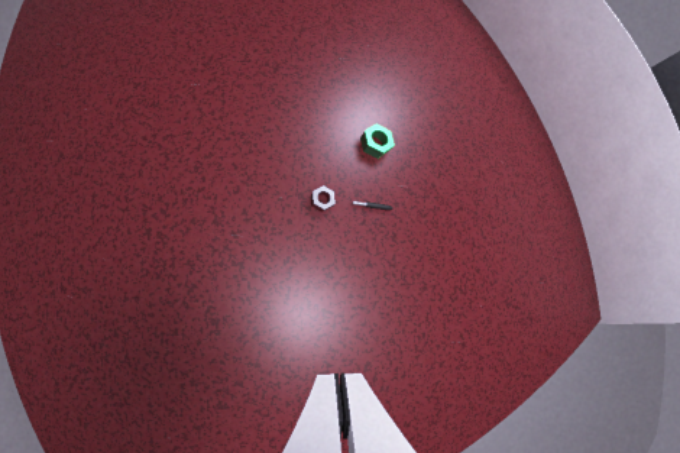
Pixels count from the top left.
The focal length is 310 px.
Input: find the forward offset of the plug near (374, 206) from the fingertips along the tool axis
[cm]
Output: 29.3 cm
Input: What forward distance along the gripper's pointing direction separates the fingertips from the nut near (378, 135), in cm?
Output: 34.9 cm
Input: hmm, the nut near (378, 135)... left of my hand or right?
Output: right
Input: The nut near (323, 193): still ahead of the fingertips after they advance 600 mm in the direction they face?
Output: no
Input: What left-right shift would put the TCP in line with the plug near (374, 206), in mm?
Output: 71 mm right
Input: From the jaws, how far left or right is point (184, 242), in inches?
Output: 6.1 in left
